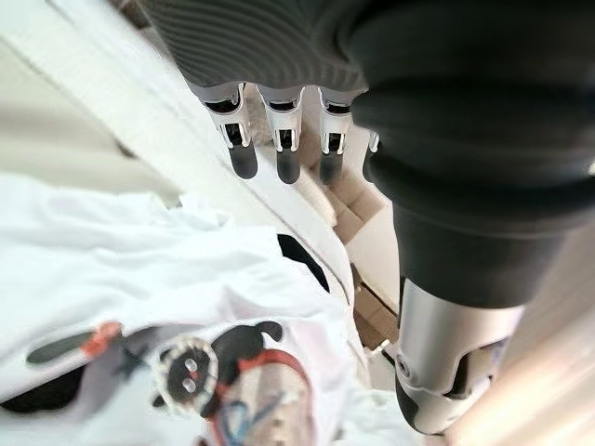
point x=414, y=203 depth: 5.3 cm
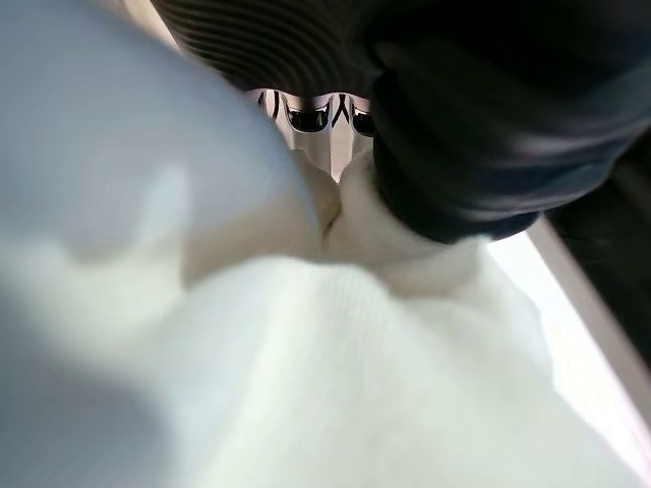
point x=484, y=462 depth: 5.9 cm
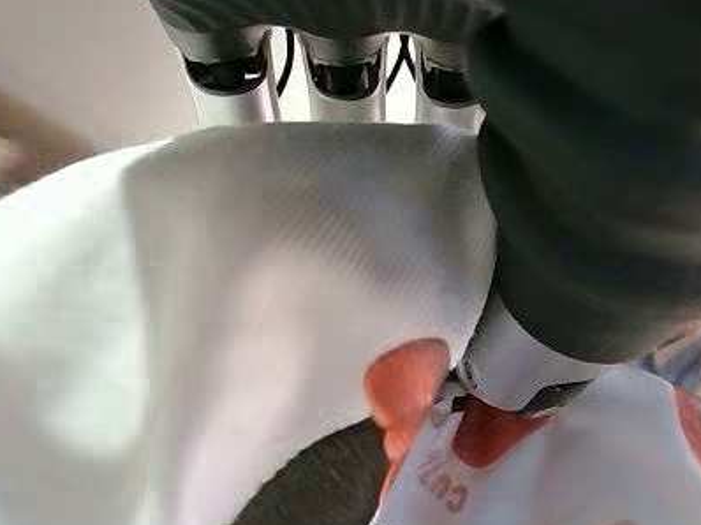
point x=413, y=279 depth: 7.5 cm
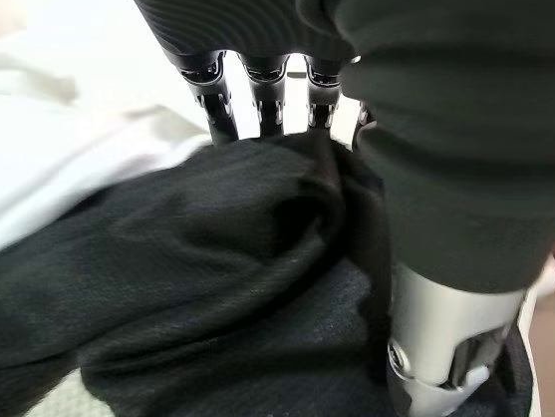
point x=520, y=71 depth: 4.0 cm
